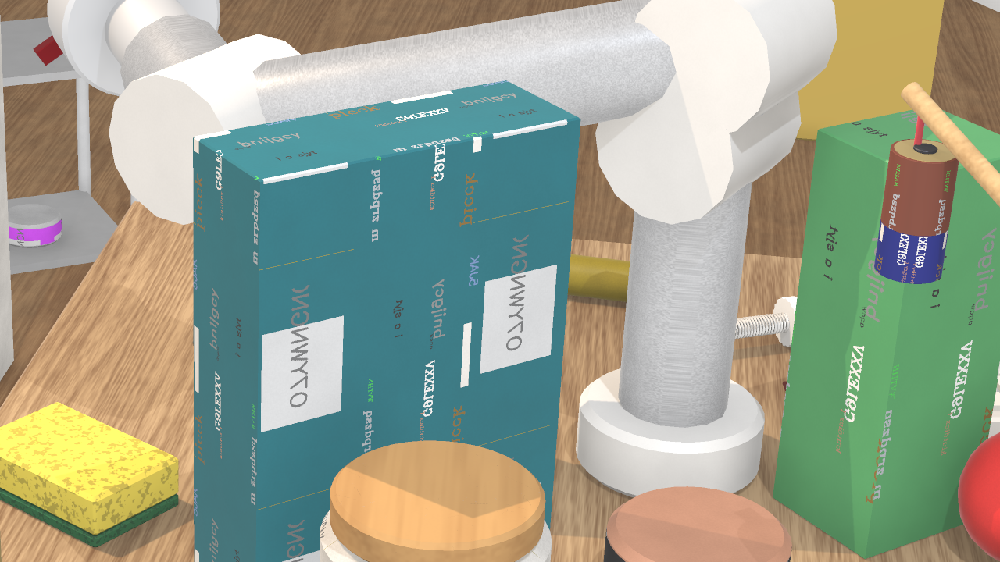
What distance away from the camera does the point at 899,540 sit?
1062 mm

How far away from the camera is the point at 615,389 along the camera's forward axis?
44.34 inches

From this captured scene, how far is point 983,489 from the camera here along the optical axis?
3.381ft

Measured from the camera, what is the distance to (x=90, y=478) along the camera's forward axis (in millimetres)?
1029

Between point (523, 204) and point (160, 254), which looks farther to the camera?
point (160, 254)

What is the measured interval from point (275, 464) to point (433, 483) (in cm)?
7.8

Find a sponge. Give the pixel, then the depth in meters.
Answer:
(83, 474), 1.032 meters

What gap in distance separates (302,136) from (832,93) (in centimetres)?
284.2

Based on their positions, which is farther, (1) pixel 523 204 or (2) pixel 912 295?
(2) pixel 912 295

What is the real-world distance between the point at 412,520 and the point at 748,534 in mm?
238

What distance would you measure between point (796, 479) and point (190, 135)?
0.34m

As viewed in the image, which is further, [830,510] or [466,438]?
[830,510]

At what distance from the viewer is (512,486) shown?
0.84 meters

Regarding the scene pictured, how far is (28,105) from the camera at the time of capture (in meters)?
3.62

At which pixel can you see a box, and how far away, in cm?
[887,350], 101.0 cm

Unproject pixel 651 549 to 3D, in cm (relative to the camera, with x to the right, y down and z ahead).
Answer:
(6.8, 12.1, 98.3)

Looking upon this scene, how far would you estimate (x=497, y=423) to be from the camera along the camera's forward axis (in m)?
0.95

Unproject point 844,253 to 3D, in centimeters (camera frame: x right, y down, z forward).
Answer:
(16.1, -1.3, 102.2)

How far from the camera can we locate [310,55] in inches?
40.67
